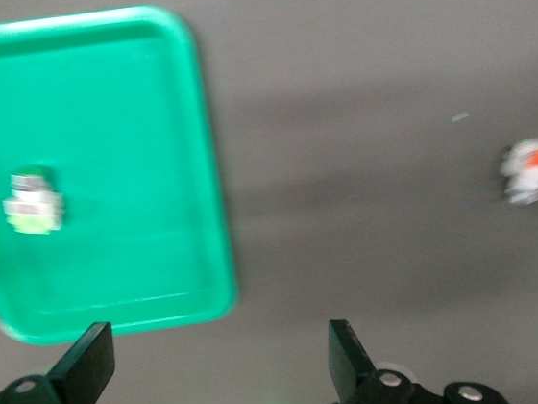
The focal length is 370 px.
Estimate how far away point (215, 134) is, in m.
0.373
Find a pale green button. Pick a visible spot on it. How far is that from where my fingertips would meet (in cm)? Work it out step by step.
Where the fingertips would meet: at (222, 346), depth ≈ 16.4 cm
Pale green button: at (31, 204), depth ≈ 36.1 cm
Ahead = object depth − fingertip depth = 36.1 − 16.4 = 19.7 cm
Right of the fingertips ≈ -19.9 cm
Down from the fingertips ≈ -6.3 cm
Straight-line distance = √(ahead² + right² + down²) = √(19.7² + (-19.9)² + (-6.3)²) = 28.7 cm
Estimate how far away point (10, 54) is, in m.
0.326
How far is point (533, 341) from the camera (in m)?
0.535
